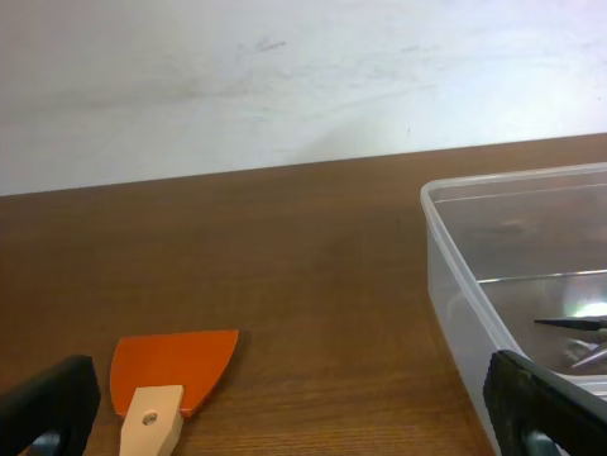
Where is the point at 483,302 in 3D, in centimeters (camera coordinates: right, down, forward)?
(9.0, 3.7, 20.7)

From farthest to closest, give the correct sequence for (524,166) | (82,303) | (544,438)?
(524,166)
(82,303)
(544,438)

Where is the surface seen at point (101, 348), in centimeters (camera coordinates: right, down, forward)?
(-16.9, 10.1, 33.7)

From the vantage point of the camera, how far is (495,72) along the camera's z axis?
1.845 ft

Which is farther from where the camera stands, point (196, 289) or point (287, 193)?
point (287, 193)

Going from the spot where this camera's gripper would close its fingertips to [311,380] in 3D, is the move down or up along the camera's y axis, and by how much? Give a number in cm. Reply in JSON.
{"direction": "down", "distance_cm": 7.4}

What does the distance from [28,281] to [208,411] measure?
0.936ft

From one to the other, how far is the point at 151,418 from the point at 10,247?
0.37 metres

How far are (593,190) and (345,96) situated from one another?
0.34 meters

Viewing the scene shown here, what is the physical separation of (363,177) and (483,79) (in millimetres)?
214

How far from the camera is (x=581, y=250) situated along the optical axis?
34.4 centimetres

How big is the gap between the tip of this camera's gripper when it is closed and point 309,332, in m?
0.24

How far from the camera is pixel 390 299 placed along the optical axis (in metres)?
0.35

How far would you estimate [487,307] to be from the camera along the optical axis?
0.20m

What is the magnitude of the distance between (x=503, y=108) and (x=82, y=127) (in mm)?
603

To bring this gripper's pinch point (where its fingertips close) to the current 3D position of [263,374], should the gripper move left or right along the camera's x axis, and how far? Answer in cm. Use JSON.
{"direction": "left", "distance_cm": 2.6}

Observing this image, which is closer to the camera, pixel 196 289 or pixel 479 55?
pixel 196 289

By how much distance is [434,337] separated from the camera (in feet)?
1.03

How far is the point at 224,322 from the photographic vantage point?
35.0 centimetres

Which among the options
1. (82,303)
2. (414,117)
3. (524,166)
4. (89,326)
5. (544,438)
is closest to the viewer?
(544,438)

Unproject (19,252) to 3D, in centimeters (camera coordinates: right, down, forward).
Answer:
(-34.5, 3.0, 48.6)

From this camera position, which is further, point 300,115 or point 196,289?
point 300,115

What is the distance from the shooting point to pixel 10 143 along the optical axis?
59.3cm

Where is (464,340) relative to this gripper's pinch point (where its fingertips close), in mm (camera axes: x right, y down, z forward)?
(106, 37, 168)

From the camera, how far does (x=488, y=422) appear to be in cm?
24.2

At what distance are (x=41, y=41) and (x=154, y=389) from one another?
498 mm

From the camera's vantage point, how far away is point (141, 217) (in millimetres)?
531
